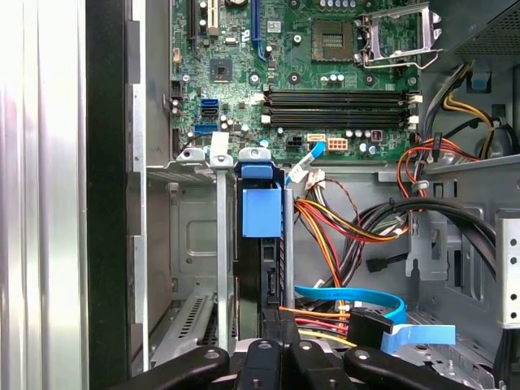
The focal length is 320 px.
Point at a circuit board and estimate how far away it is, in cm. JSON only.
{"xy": [309, 36], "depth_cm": 31.5}
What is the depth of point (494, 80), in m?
0.333
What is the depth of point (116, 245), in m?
0.155
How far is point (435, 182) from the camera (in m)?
0.288
